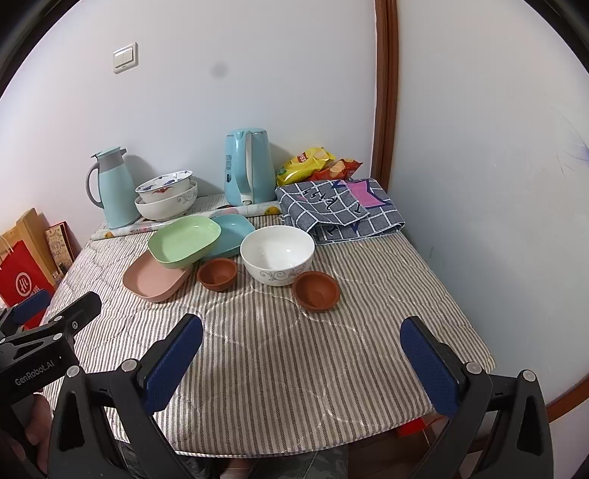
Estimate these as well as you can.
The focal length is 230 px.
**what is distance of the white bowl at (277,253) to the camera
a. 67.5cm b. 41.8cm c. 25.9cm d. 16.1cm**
b. 41.8cm

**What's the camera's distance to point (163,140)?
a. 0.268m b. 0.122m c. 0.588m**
c. 0.588m

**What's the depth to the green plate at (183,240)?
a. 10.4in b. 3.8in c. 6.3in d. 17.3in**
d. 17.3in

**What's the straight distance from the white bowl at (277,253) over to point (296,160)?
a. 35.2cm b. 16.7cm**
a. 35.2cm

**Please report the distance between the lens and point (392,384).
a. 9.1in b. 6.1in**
a. 9.1in

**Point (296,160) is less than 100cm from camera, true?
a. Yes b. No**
a. Yes

